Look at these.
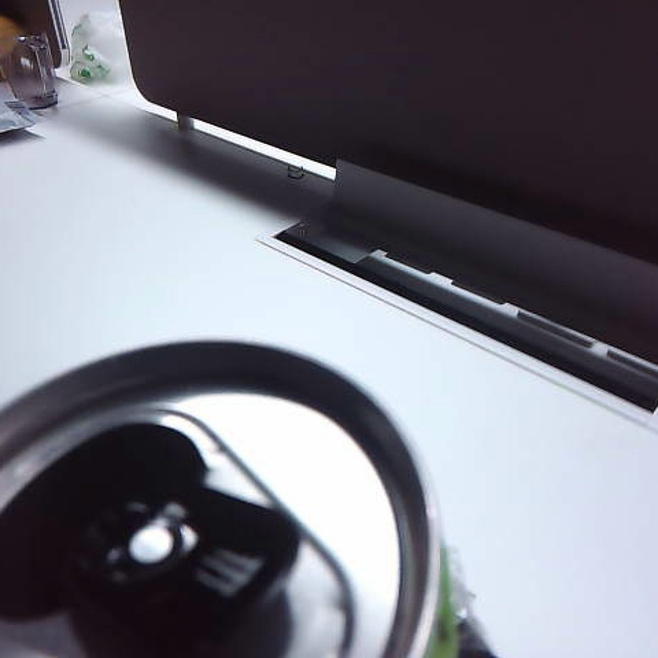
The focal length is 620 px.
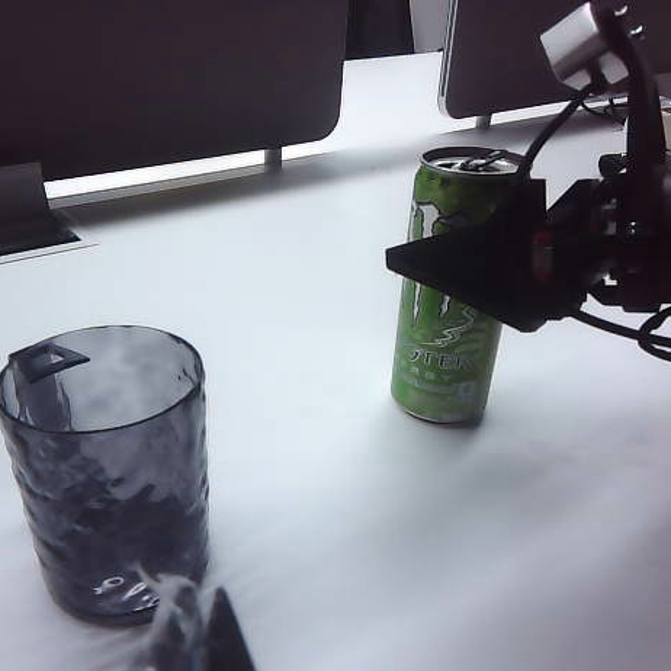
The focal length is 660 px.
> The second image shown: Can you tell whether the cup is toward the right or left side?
left
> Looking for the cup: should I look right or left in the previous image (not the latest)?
left
